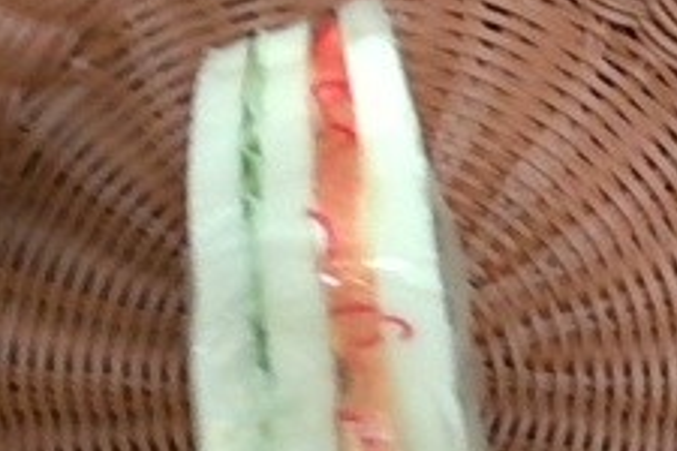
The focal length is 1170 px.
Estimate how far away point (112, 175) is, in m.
0.295
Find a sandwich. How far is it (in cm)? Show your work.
Location: (335, 371)
Edges: (193, 406), (471, 375)
Span in pixels = sqrt((471 - 193)^2 + (406 - 375)^2) = 280 px
True span ≈ 5.2 cm
Distance from the camera = focal length * true span / span in pixels = 1170 * 5.2 / 280 = 21.7 cm
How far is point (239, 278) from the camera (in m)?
0.232
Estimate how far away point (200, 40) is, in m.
0.290
